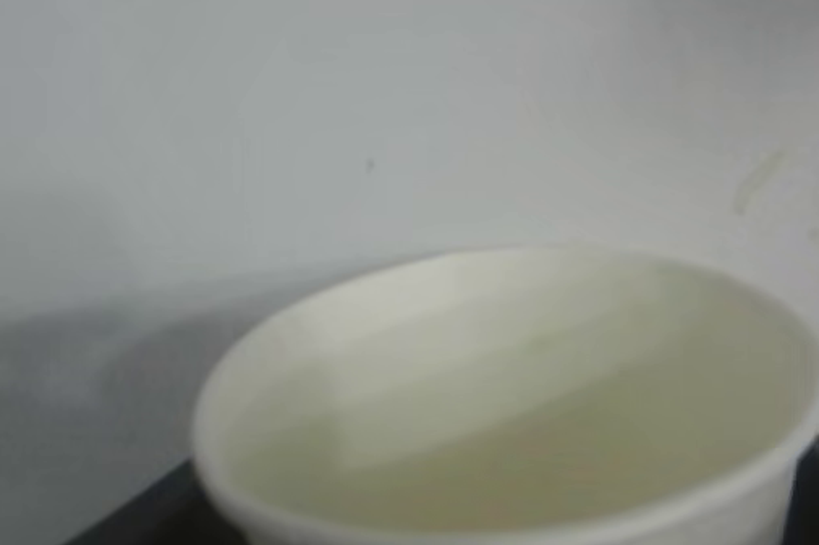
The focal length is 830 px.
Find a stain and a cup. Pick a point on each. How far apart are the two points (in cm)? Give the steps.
Stain: pixel (763, 173), depth ≈ 13.8 cm
Cup: pixel (500, 468), depth ≈ 13.8 cm
Gap in the image plane ≈ 6.5 cm
Depth gap = 13.8 - 13.8 = 0.0 cm
Distance = sqrt(gap in the image plane^2 + depth gap^2) = sqrt(6.5^2 + 0.0^2) = 6.5 cm
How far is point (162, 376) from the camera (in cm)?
15.3
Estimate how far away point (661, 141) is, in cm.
13.8
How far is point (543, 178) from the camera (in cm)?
14.0
